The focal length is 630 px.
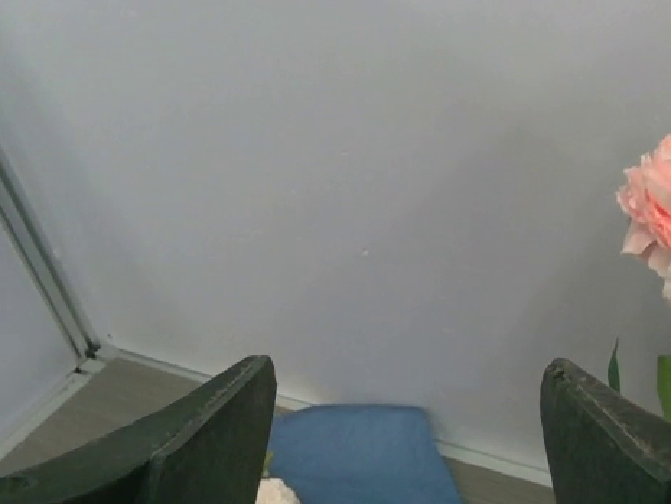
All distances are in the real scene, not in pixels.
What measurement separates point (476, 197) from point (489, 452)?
11.95 inches

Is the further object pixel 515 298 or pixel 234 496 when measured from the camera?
pixel 515 298

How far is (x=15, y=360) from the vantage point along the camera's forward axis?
880 mm

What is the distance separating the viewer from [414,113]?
0.50m

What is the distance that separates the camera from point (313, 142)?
0.56 meters

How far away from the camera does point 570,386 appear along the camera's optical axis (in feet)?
0.38

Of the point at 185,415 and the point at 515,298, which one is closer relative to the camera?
the point at 185,415

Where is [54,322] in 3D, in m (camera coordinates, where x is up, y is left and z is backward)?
(-0.101, 0.390, -0.922)

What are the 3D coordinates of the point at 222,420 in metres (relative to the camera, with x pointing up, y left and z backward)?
(-0.030, 0.020, -0.112)

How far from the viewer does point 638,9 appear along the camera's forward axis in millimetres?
377

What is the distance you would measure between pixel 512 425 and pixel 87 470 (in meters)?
0.60

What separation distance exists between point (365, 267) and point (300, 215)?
0.08 metres

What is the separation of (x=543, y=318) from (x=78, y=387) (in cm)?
63.1

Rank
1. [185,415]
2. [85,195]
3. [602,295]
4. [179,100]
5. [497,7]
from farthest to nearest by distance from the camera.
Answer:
[85,195], [179,100], [602,295], [497,7], [185,415]

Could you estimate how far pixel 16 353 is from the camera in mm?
879

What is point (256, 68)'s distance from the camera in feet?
1.80

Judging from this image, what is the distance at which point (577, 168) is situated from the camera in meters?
0.45

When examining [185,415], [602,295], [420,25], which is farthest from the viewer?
[602,295]

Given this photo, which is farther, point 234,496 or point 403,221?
point 403,221

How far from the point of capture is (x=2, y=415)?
876 millimetres

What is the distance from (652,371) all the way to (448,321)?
0.19 metres

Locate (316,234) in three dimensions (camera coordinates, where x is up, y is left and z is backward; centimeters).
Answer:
(1.6, 1.6, -62.1)

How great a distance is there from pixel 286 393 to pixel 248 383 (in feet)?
2.24
